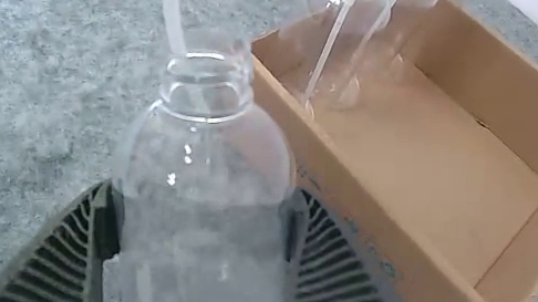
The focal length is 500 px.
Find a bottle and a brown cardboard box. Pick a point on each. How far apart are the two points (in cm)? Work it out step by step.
Bottle: pixel (180, 214), depth: about 12.1 cm
Brown cardboard box: pixel (438, 169), depth: about 30.1 cm
Offset in the image plane: about 14.5 cm
Depth offset = 30.1 - 12.1 = 18.0 cm
Total distance = sqrt(offset in the image plane^2 + depth offset^2) = sqrt(14.5^2 + 18.0^2) = 23.1 cm
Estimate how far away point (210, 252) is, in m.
0.124
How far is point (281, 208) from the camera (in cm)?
12.2
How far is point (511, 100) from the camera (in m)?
0.302
